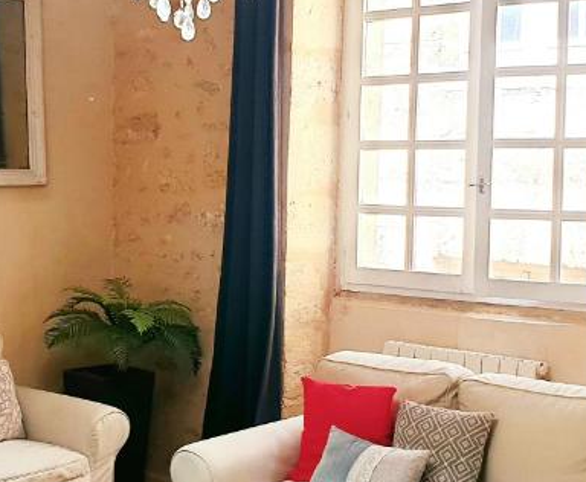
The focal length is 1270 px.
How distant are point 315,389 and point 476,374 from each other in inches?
22.0

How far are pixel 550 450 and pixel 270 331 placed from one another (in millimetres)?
1446

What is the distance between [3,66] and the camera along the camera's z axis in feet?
17.6

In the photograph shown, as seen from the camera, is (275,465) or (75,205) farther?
(75,205)

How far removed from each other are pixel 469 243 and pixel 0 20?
218 centimetres

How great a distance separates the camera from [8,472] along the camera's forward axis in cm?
445

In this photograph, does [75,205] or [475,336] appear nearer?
[475,336]

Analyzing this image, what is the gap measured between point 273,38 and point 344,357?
132cm

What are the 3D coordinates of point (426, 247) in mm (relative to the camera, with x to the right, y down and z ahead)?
(524, 28, 5028)

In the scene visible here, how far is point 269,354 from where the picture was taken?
5061 mm

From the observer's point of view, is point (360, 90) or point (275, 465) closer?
point (275, 465)

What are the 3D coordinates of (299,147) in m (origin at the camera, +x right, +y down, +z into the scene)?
(0.03, -0.38, 5.14)

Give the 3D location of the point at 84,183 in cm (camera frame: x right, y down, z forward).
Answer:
(-95, -26, 575)

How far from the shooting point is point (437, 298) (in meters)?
4.96

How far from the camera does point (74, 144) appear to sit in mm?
5691

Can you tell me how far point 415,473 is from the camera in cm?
399

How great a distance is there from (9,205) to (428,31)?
6.27 ft

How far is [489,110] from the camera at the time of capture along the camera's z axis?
4.83m

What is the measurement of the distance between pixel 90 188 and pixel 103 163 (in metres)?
0.13

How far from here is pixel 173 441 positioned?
5657mm

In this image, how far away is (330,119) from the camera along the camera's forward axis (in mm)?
5255
